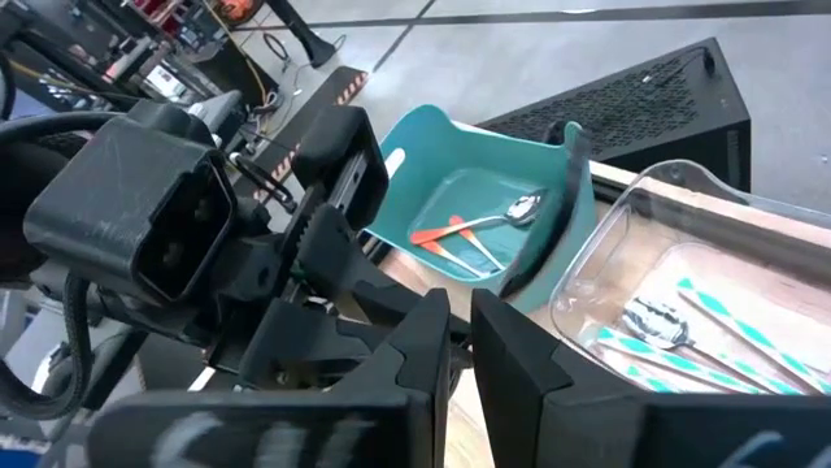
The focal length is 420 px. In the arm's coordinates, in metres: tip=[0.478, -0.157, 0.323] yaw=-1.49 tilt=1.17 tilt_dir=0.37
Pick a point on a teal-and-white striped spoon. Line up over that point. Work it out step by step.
Teal-and-white striped spoon: at (699, 297)
Spot straight below the gripper: below the picture
Gap right in the picture ≈ 0.071 m
Gap up in the picture ≈ 0.136 m
Picture right, in the arm's axes = (cos(yaw), sin(yaw)) = (cos(-1.49), sin(-1.49)) = (0.081, -0.997)
Picture up, in the arm's axes = (-sin(yaw), cos(yaw)) = (0.997, 0.081)
Move = gap right × picture right + gap up × picture up = 0.071 × (0.081, -0.997) + 0.136 × (0.997, 0.081) = (0.141, -0.060) m
Goal = tip + move = (0.478, -0.157) + (0.141, -0.060) = (0.619, -0.217) m
Length of the move = √(0.141² + (-0.060)²) = 0.153 m
Lined up to begin with (within 0.02 m)? 0.153 ≥ 0.02, so no
